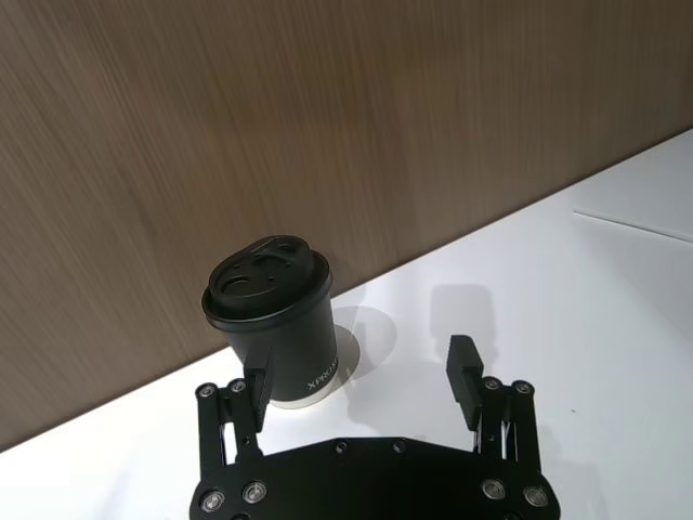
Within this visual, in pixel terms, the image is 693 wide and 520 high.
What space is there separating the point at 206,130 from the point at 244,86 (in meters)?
0.044

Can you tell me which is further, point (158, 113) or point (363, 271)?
point (363, 271)

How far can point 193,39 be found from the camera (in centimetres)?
29.7

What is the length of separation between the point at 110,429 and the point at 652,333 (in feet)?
1.387

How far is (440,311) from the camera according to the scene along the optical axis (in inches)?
14.89

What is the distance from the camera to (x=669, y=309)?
0.325 meters

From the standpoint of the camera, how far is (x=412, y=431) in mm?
280

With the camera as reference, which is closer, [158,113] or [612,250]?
[158,113]

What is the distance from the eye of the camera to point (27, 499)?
0.298 m

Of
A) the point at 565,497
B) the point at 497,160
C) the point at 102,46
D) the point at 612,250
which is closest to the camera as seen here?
the point at 565,497

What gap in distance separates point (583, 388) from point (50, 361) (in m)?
0.396

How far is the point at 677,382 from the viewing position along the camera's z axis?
0.884 ft

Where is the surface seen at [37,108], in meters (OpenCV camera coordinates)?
(-0.200, -0.100, 0.274)

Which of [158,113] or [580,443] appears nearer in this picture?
[580,443]

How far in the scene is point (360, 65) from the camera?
35.6 cm

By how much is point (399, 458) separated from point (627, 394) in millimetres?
222

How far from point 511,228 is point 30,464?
49.5cm

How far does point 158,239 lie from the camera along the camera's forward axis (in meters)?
0.338

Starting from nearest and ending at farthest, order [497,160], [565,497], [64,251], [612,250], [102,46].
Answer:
[565,497], [102,46], [64,251], [612,250], [497,160]

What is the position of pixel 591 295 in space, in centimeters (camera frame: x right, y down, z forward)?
(20.7, 2.8, 35.6)

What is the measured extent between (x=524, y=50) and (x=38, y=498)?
22.12 inches

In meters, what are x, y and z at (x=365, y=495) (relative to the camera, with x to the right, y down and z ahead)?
(0.005, 0.063, 0.113)

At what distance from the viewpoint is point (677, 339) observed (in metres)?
0.298
